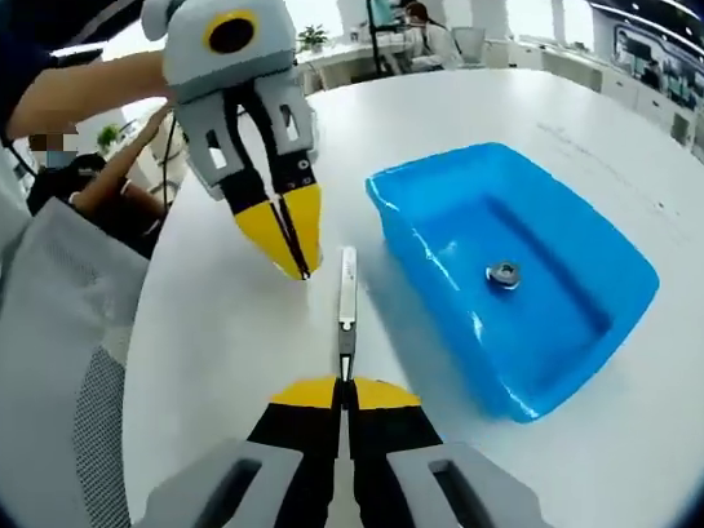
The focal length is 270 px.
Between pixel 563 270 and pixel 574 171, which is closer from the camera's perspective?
pixel 563 270

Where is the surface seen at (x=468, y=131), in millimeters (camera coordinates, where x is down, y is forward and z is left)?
(-183, 322, -163)

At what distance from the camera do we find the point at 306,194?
0.482ft

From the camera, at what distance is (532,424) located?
101mm

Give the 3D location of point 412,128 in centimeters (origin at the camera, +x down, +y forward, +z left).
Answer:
(-19.5, 35.2, -8.8)

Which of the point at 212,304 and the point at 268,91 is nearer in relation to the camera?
the point at 268,91

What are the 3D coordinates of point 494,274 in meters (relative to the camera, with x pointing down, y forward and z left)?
(0.007, 0.160, -0.092)

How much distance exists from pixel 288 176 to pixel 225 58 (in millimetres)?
78

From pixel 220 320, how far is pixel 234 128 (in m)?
0.140

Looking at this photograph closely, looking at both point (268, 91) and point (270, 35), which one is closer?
point (270, 35)

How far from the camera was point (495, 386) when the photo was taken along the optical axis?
4.06 inches

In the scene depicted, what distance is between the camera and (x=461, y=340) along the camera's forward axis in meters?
0.130

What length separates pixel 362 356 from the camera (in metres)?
0.153

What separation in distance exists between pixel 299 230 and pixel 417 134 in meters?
0.271

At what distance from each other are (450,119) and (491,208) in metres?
0.233

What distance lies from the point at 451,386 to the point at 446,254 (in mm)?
94

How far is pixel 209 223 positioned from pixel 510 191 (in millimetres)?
316

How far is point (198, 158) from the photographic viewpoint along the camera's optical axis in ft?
0.425

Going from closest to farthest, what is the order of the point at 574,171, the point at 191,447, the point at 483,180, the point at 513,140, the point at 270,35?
the point at 270,35
the point at 191,447
the point at 483,180
the point at 574,171
the point at 513,140

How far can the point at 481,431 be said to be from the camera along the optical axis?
108 millimetres

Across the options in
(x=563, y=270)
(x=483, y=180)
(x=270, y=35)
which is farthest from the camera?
(x=483, y=180)

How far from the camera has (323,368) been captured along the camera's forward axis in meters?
0.152

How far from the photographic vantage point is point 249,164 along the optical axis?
0.140 meters
